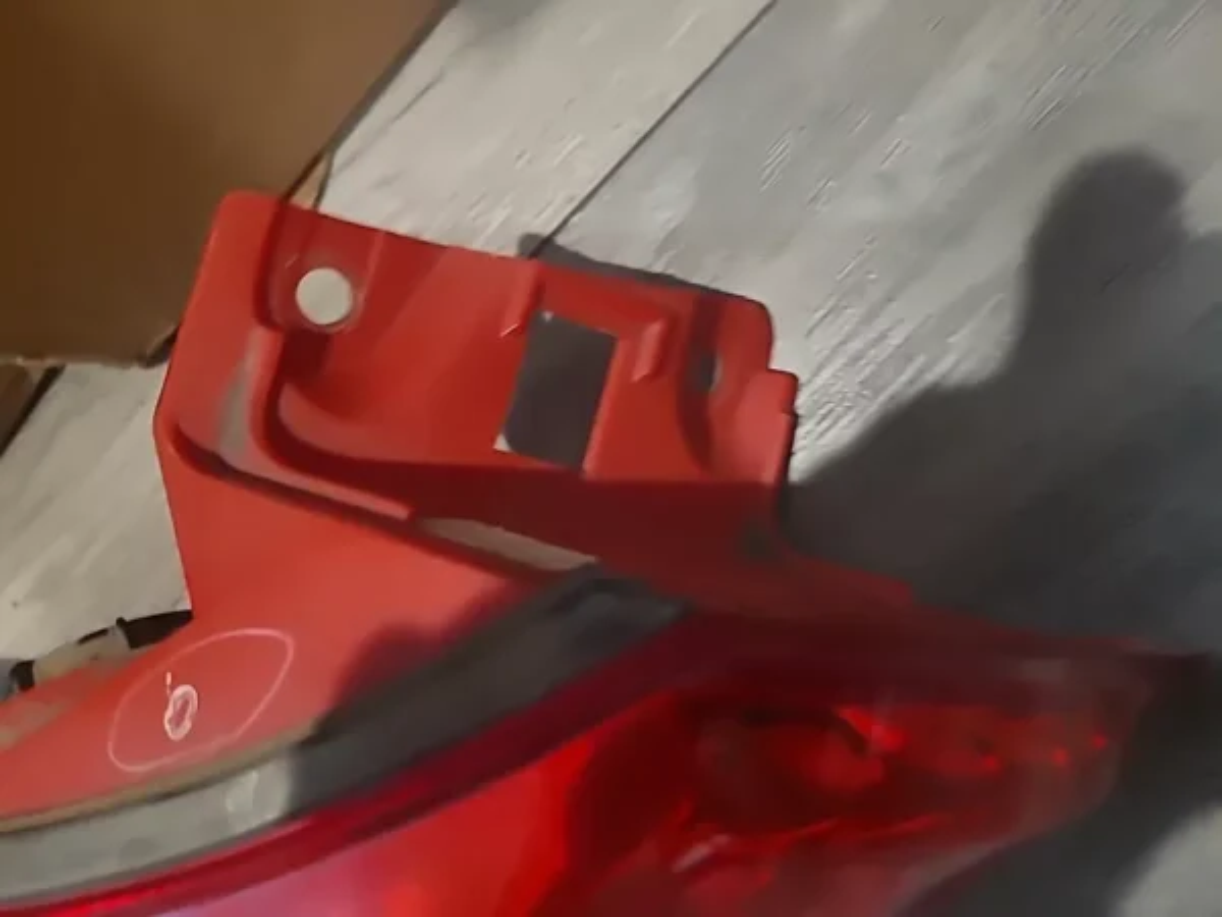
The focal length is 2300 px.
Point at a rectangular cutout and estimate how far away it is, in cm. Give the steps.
Location: (557, 392)
Endpoints: (540, 459), (575, 322)
Size in the image = √((575 − 540)² + (459 − 322)²) = 141 px
Actual size ≈ 2.2 cm
Distance = focal length × actual size ÷ size in the image = 2300 × 2.2 ÷ 141 = 35.9 cm
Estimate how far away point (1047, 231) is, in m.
0.339
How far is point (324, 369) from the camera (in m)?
0.296
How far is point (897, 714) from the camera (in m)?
0.263
